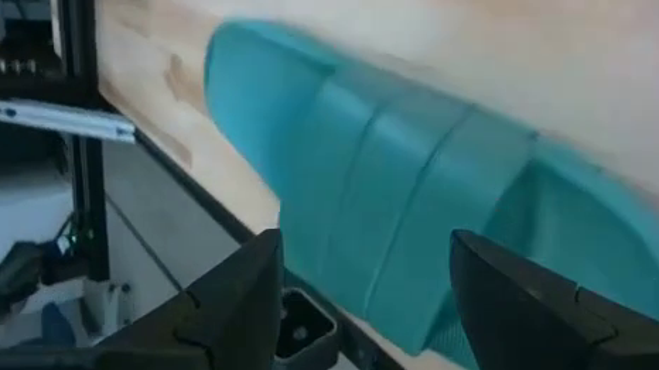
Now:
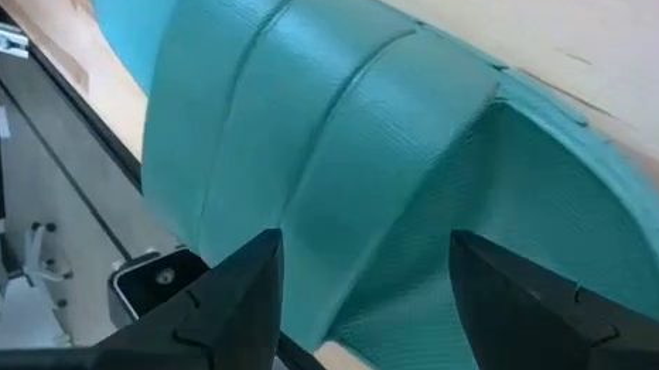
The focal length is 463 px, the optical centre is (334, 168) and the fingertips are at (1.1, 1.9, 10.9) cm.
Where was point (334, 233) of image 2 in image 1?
[427, 261]
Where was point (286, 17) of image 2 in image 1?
[381, 122]
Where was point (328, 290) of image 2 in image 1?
[424, 307]
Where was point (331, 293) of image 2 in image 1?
[426, 309]
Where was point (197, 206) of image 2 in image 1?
[322, 252]
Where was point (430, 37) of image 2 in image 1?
[480, 118]
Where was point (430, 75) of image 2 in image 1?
[485, 148]
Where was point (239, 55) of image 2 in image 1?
[352, 153]
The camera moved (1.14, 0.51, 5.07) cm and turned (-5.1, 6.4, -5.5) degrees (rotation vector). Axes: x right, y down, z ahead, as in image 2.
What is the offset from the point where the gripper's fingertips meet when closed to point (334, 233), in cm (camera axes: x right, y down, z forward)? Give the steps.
Match in image 1: (427, 261)
Lens distortion: small
With the camera's turn undone = (427, 261) rotated by (5.1, -6.4, 5.5) degrees = (366, 223)
Shift in x = 366 − 334 = 32 px
Pixels from centre = 366 − 334 = 32 px
Depth = (focal length × move right − pixels from centre × move ahead) ÷ shift = (463 × 1.14 − 32 × 5.07) ÷ 32 = (527.82 − 162.24) ÷ 32 = 365.58 ÷ 32 = 11.4 cm
Right of the camera = (x − centre x) × depth ÷ focal length = (334 − 334) × 11.4 ÷ 463 = 0.0 cm
Down from the camera = (y − centre y) × depth ÷ focal length = (233 − 168) × 11.4 ÷ 463 = 1.6 cm
From the fingertips = (right, down, depth) − fingertips = (0.0, 1.6, 11.4) − (1.1, 1.9, 10.9) = (-1.1, -0.3, 0.5) cm
Would the fingertips close on that exact spot? maybe
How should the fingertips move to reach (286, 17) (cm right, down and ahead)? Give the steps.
Match in image 1: (381, 122)
Lens distortion: small
With the camera's turn undone = (381, 122) rotated by (5.1, -6.4, 5.5) degrees = (336, 83)
Shift in y = 83 − 17 = 66 px
Pixels from centre = 83 − 168 = -85 px
Depth = (focal length × move down − pixels from centre × move ahead) ÷ shift = (463 × 0.51 − (-85) × 5.07) ÷ 66 = (236.13 − (-430.95)) ÷ 66 = 667.08 ÷ 66 = 10.1 cm
Right of the camera = (x − centre x) × depth ÷ focal length = (286 − 334) × 10.1 ÷ 463 = -1.0 cm
Down from the camera = (y − centre y) × depth ÷ focal length = (17 − 168) × 10.1 ÷ 463 = -3.3 cm
From the fingertips = (right, down, depth) − fingertips = (-1.0, -3.3, 10.1) − (1.1, 1.9, 10.9) = (-2.1, -5.2, -0.8) cm
Would the fingertips close on that exact spot? no
